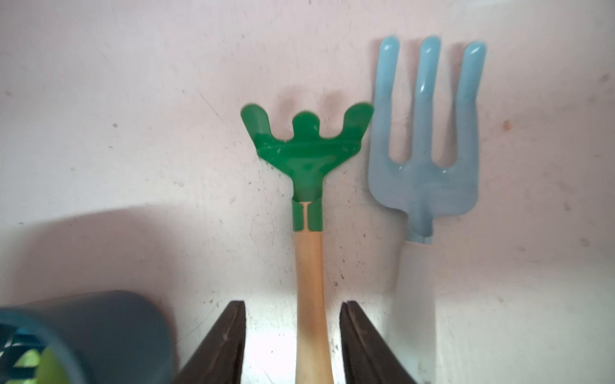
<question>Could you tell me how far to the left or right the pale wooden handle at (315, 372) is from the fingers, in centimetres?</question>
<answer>right by 0.8</answer>
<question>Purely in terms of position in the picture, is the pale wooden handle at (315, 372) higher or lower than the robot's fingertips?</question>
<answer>lower</answer>
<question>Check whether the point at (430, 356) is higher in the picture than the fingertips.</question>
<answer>no</answer>
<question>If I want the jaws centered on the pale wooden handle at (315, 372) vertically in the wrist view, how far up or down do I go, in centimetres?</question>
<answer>down by 4.5</answer>
